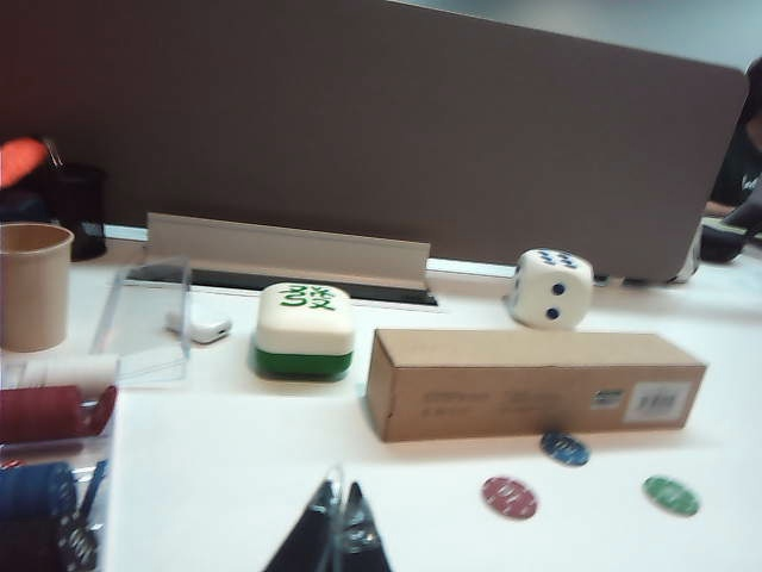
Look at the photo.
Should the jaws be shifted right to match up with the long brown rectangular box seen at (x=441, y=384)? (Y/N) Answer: Y
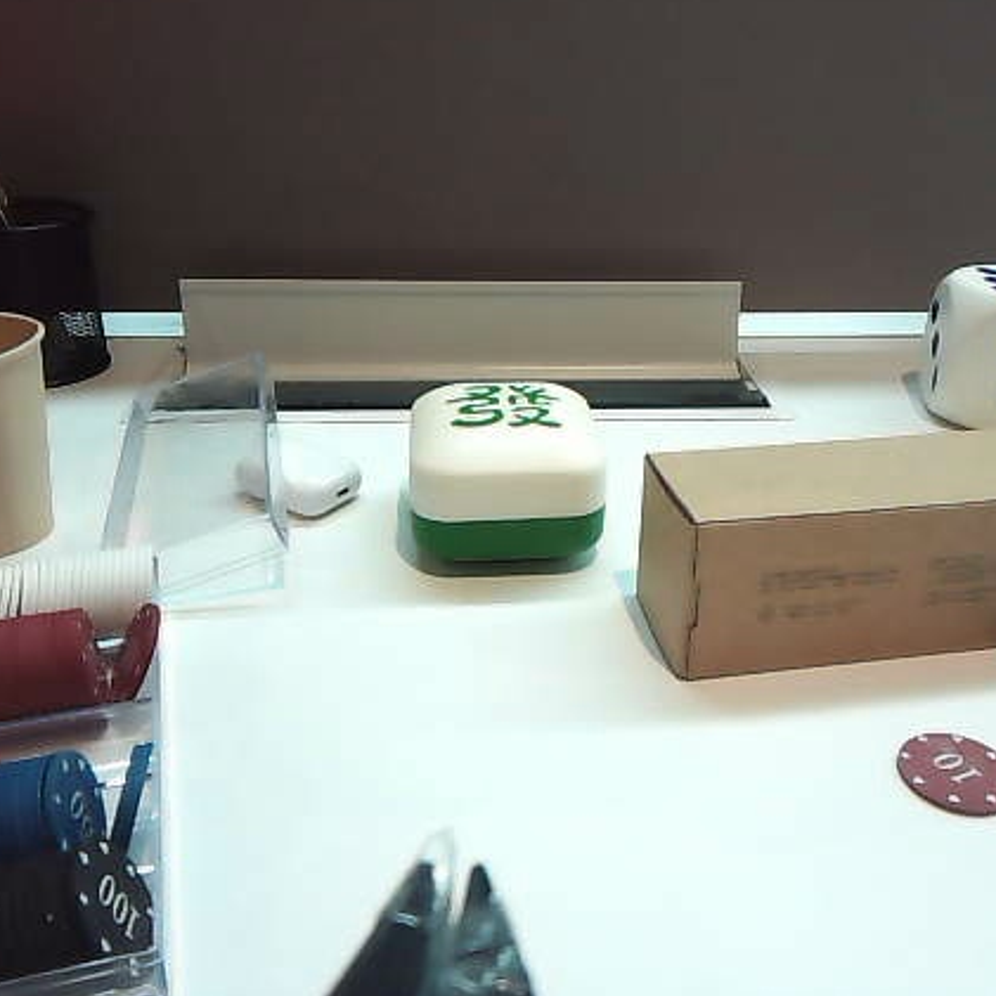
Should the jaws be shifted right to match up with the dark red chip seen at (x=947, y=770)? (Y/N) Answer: Y
